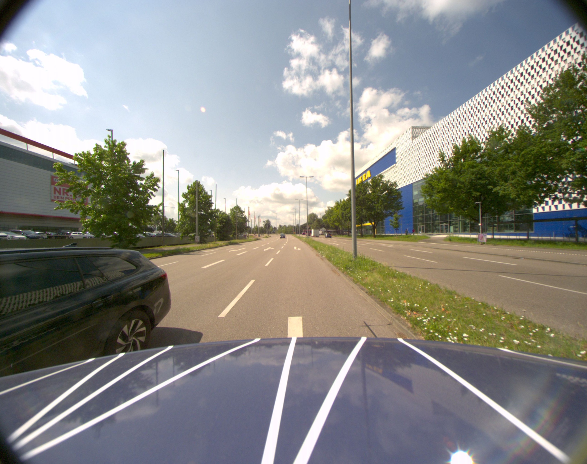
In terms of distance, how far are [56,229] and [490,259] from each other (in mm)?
99180

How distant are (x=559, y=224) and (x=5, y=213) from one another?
108 metres

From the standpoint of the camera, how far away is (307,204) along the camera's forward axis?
128 feet

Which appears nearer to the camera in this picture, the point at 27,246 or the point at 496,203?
the point at 27,246

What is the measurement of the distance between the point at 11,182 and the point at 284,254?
84.7m

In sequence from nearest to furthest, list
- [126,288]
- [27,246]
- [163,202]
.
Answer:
[126,288] < [27,246] < [163,202]

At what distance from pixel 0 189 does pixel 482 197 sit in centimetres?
10408

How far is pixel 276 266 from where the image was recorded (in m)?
10.3

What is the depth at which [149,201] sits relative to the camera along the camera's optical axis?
58.1 ft

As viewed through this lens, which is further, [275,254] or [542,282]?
[275,254]

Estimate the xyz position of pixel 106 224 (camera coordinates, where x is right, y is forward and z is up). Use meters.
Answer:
(-16.37, 17.96, 0.84)

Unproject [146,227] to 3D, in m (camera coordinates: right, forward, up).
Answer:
(-15.64, 21.80, 0.75)

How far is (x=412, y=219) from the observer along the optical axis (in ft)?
202

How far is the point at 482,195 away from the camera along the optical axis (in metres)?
28.0

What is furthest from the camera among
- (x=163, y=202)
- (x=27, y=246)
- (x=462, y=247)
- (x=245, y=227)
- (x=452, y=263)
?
(x=245, y=227)

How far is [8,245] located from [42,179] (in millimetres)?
73352

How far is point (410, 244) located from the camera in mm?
26766

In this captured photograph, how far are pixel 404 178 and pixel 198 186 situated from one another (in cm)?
5997

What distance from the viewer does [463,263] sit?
1078 centimetres

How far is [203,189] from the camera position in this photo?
34.0 metres

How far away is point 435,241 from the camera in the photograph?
29160mm

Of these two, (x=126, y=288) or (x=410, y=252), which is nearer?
(x=126, y=288)

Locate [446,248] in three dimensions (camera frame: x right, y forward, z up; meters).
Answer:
(15.10, 20.53, -1.38)
